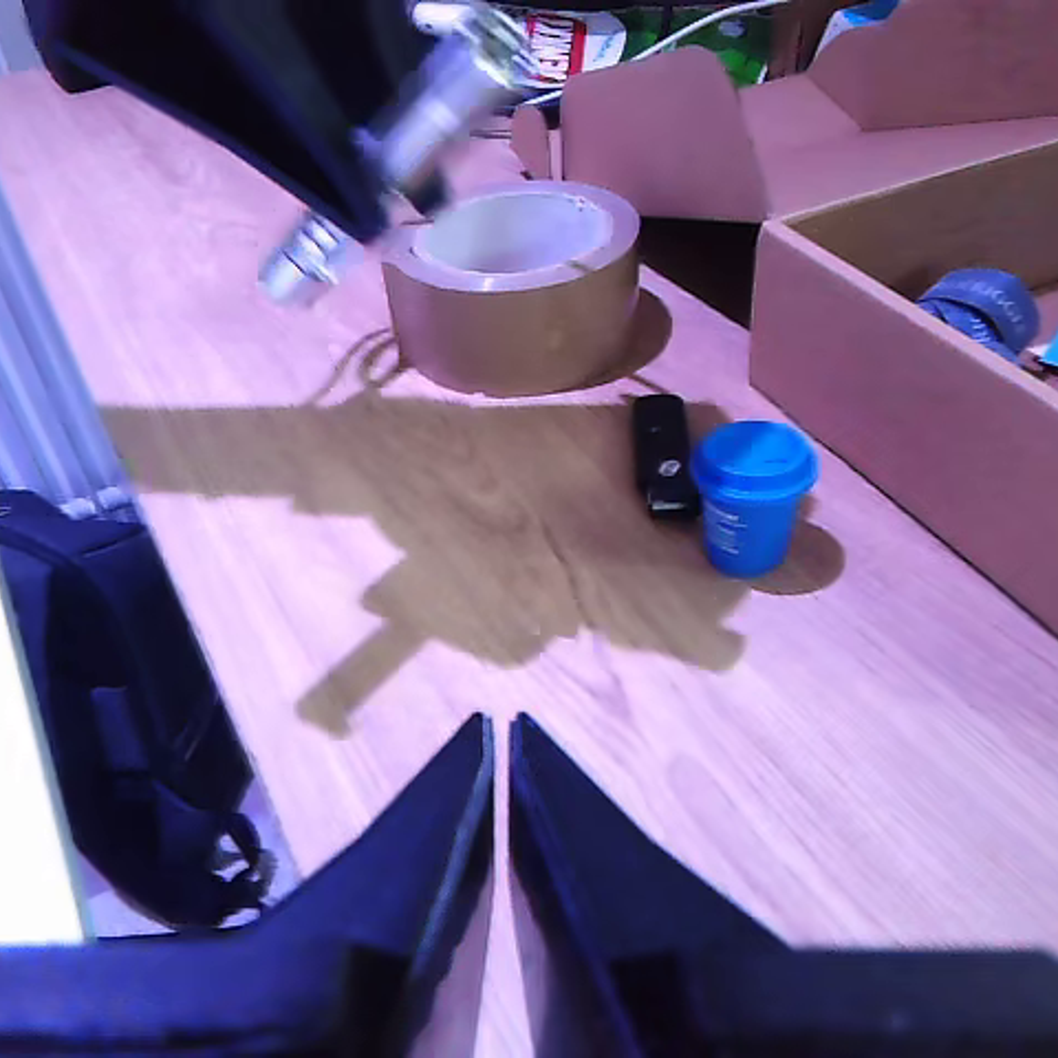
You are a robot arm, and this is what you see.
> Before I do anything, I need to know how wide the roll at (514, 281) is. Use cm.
Just about 10 cm.
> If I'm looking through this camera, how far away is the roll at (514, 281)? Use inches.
Close to 15 in.
